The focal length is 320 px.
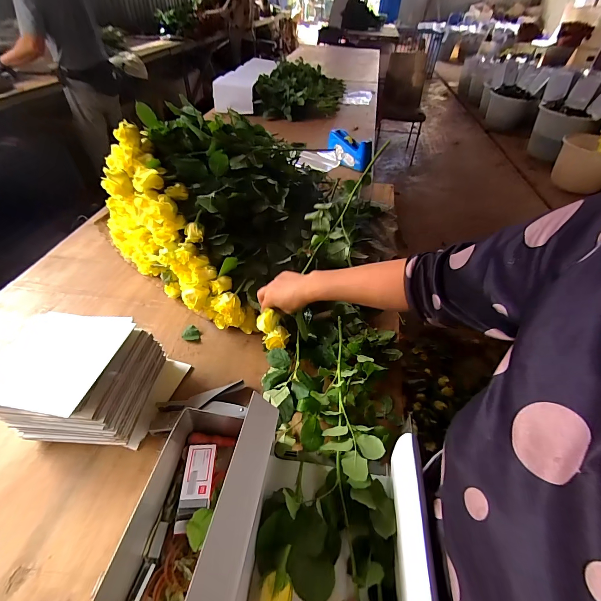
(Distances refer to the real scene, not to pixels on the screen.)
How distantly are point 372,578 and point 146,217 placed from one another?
647 mm

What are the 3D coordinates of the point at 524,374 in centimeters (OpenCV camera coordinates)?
(15.4, 5.1, 21.7)

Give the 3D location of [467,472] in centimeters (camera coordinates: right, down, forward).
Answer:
(12.1, 12.5, 22.9)

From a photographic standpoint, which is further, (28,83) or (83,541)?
(28,83)

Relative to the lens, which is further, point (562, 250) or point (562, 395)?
point (562, 250)

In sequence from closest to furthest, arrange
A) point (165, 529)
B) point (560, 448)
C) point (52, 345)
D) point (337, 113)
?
point (560, 448)
point (165, 529)
point (52, 345)
point (337, 113)

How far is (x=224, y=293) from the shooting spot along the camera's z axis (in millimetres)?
605

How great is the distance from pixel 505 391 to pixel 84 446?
0.55 meters

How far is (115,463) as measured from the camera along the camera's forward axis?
457 millimetres

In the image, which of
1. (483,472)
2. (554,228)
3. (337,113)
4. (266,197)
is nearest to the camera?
(483,472)

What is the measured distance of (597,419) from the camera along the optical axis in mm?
179

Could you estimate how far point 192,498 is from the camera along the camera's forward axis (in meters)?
0.40

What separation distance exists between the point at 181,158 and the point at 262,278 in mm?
307

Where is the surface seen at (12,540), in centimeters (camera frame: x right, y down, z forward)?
(-36.3, 30.3, 39.8)

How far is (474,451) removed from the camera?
9.06 inches

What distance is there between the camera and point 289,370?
561 mm

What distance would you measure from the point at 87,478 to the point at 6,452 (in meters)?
0.14

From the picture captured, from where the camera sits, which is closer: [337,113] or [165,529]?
[165,529]

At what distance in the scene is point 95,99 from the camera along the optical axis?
2087mm

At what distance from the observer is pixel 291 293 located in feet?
1.68

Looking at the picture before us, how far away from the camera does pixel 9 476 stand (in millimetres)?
449

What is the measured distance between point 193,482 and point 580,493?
407 millimetres

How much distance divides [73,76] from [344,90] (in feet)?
5.64
